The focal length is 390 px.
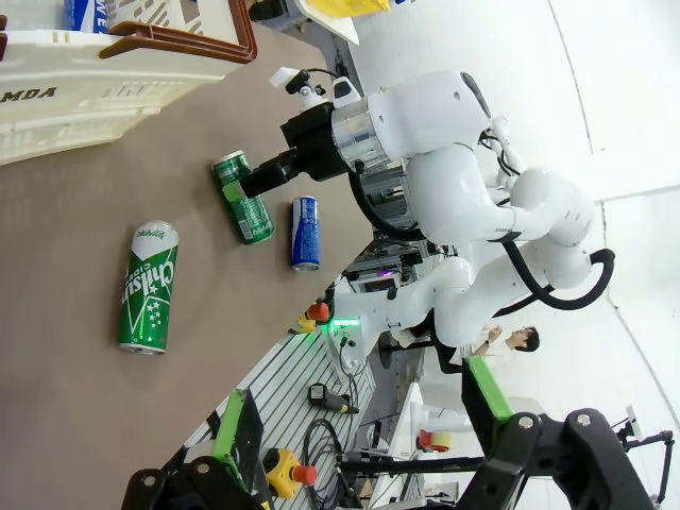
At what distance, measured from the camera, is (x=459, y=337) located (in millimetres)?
886

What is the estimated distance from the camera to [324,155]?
0.46 metres

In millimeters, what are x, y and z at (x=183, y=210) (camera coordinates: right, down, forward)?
(-204, -66, 468)

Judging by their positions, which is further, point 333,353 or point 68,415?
point 333,353

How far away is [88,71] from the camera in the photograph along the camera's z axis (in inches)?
7.10

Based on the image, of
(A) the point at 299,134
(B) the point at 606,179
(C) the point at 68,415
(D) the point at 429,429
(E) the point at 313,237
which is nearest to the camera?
(C) the point at 68,415

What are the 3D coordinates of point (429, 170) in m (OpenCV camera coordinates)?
(0.105, -0.108, 0.440)

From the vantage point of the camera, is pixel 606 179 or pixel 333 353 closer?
pixel 333 353

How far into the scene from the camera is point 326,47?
3.88m

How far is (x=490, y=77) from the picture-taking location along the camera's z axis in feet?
11.86

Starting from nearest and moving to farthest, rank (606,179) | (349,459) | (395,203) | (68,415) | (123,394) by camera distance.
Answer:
(68,415), (123,394), (349,459), (395,203), (606,179)

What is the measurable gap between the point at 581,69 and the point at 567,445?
4.38 m

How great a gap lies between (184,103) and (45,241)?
29.6cm

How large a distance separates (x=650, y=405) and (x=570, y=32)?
3.60 metres

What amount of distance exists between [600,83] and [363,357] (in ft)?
12.87

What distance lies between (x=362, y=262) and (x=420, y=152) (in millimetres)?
2635

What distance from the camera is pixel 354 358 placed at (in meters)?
1.07

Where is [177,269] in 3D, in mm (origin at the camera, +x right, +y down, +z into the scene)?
(-201, 9, 447)

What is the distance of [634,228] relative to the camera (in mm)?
3413

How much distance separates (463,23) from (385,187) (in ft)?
7.67

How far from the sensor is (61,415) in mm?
265

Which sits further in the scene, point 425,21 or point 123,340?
point 425,21

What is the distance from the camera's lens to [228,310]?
20.56 inches
